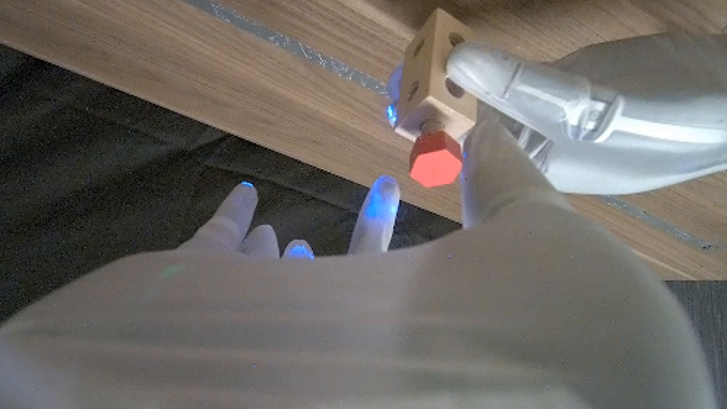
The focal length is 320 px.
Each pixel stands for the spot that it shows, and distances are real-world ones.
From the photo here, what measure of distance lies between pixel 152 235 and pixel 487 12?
1.658 ft

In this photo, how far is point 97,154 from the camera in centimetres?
46.1

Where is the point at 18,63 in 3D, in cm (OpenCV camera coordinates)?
(-50.4, -19.0, 43.7)

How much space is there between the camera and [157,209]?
484 millimetres

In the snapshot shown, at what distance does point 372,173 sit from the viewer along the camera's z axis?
0.589 m

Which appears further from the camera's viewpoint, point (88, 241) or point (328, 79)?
point (88, 241)

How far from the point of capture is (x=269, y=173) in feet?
1.872

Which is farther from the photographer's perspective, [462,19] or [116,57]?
[116,57]

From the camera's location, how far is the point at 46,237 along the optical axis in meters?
0.416

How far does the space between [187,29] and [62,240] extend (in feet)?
1.104

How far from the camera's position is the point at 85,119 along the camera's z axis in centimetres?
46.3

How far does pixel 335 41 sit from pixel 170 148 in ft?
1.131

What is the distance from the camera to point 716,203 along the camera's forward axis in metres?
0.484

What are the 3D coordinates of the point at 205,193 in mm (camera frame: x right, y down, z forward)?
(-265, -17, 520)

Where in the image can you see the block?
[439,56]

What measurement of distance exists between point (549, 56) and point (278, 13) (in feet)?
0.810

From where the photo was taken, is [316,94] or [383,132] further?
[383,132]

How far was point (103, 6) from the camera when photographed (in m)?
0.335
